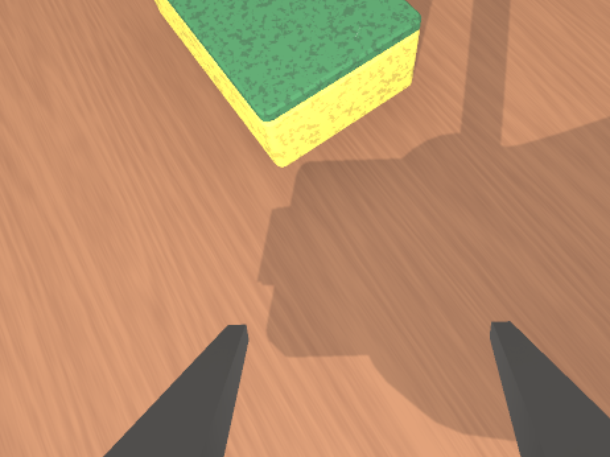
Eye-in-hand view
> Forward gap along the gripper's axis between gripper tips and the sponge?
Around 8 centimeters to go.
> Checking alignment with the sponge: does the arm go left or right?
I'm going with left.
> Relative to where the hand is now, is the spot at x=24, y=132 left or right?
Confirmed: left.
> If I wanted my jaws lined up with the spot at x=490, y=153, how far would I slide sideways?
5 centimeters to the right, approximately.
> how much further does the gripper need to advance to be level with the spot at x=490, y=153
8 centimeters ahead.
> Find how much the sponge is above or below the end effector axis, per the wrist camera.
Target offset 7 centimeters up.
